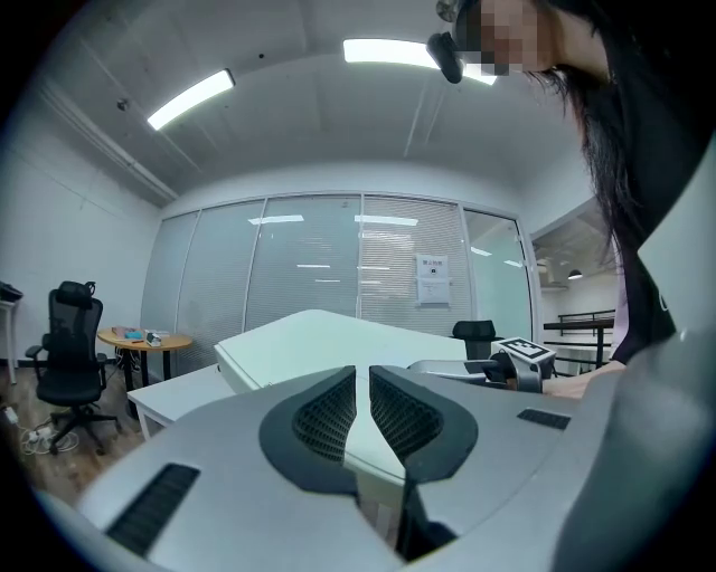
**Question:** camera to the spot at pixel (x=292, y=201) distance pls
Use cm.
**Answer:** It's about 159 centimetres away.

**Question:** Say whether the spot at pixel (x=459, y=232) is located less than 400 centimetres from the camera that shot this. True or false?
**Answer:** true

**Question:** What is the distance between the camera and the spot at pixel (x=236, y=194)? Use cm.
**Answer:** Around 162 centimetres.

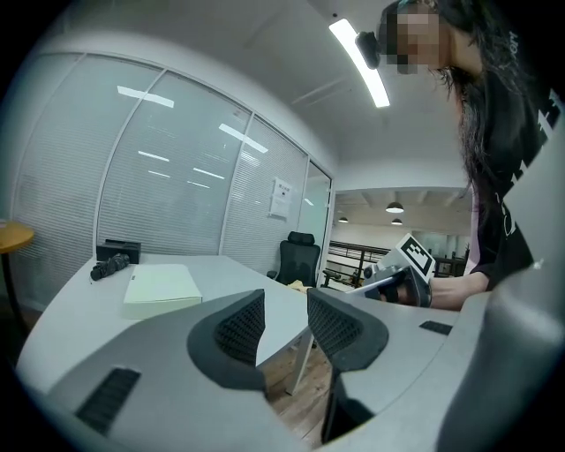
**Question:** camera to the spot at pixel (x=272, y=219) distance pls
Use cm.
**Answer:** It's about 157 centimetres away.

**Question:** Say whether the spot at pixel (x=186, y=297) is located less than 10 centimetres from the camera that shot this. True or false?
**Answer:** false

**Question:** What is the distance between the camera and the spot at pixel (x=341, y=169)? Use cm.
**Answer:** Around 258 centimetres.

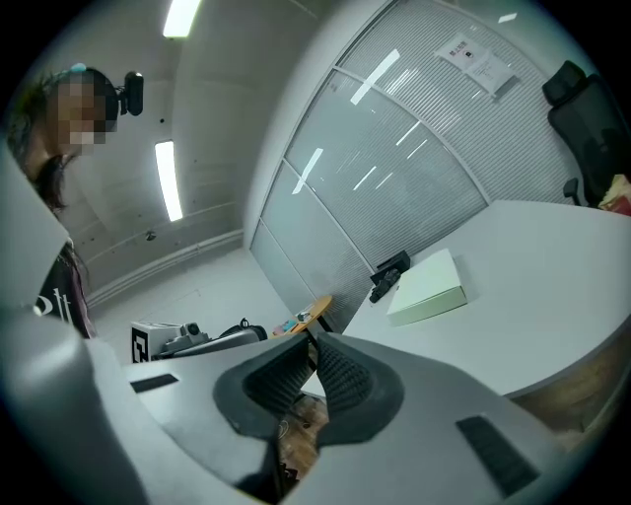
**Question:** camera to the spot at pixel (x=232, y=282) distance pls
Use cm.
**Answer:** It's about 264 centimetres away.

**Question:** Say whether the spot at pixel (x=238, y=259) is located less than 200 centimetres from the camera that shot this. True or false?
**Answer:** false

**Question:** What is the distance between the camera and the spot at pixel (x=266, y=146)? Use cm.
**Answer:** Around 155 centimetres.

